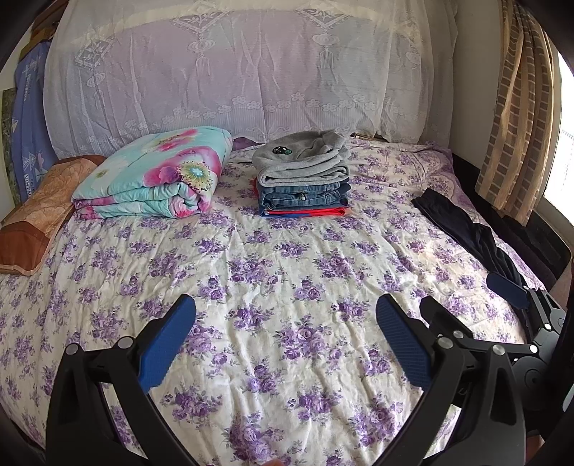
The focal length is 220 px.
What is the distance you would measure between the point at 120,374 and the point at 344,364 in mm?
280

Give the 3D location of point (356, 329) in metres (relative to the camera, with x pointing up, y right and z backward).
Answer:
(-0.139, 0.105, -0.295)

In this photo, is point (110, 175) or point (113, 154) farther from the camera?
point (113, 154)

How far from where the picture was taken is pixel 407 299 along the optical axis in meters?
0.336

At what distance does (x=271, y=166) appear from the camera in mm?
451

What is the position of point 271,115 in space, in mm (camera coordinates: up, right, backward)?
(447, -53, -735)

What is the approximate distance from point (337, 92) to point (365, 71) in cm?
14.5

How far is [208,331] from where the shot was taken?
26.8 cm

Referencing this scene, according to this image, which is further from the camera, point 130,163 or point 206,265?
point 130,163

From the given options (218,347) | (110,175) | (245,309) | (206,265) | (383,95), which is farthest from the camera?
(383,95)

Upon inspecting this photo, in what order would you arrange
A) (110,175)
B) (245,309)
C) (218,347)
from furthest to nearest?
(110,175), (245,309), (218,347)

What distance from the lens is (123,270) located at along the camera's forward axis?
329mm

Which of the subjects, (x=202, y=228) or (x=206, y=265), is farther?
(x=202, y=228)

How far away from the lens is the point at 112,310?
262 millimetres

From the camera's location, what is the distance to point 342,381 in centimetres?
23.2

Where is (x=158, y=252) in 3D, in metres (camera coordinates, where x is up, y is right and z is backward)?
(-0.032, -0.245, -0.378)

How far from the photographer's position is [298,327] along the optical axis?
0.301m

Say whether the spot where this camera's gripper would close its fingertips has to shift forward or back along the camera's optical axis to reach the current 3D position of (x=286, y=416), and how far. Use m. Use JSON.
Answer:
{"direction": "forward", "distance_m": 0.062}

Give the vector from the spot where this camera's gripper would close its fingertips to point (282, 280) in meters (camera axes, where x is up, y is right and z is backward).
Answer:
(-0.041, -0.005, -0.239)

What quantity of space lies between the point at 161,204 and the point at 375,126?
792mm

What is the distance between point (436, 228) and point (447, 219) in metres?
0.088

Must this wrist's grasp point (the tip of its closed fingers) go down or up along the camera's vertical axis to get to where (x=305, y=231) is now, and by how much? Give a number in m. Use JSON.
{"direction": "up", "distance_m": 0.045}

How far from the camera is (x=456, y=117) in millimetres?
711

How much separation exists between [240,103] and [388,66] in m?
0.589

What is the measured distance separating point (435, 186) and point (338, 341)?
77.7cm

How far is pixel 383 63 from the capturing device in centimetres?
57.9

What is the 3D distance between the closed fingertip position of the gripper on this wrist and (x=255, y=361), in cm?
18.2
